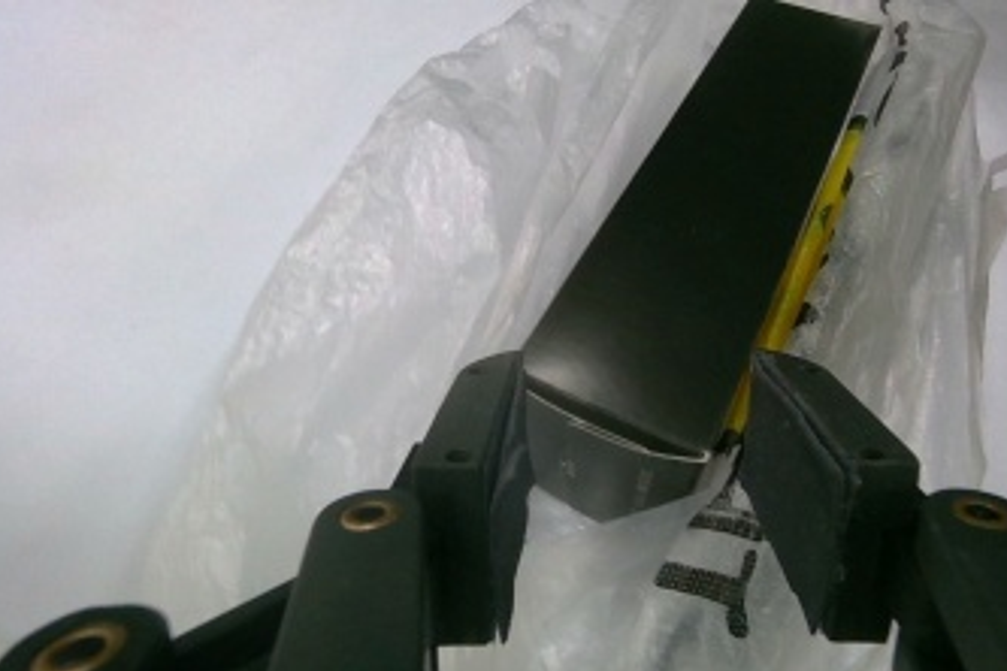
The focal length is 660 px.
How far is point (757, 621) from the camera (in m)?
0.144
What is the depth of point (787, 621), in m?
0.146
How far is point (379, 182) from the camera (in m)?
0.177
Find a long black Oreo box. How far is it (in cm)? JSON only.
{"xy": [639, 346], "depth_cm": 15.2}
